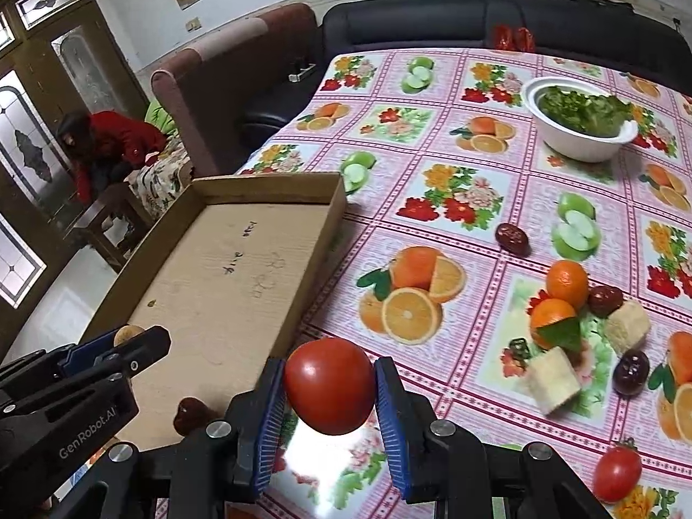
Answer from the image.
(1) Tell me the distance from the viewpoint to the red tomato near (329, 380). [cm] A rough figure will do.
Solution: approx. 10 centimeters
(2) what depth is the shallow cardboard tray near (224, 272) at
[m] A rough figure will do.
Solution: approx. 0.32 meters
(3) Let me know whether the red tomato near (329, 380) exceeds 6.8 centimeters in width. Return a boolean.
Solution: false
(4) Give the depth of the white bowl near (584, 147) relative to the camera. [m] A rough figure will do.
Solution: approx. 0.25 meters
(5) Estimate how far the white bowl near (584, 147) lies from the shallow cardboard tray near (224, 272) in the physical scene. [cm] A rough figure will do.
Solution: approx. 39 centimeters
